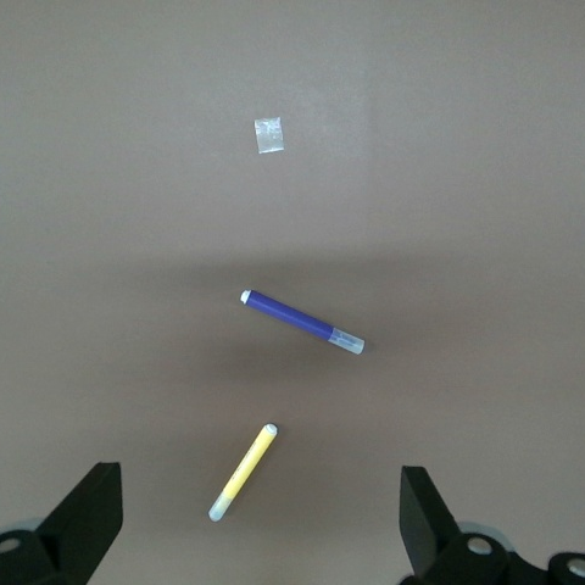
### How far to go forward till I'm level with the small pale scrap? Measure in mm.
290 mm

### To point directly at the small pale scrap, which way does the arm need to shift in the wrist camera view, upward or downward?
up

